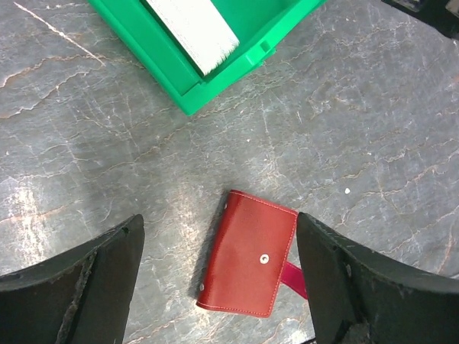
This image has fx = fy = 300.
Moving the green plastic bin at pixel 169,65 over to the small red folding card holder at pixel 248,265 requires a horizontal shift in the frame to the right.
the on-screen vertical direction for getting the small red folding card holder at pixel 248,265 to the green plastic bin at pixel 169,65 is up
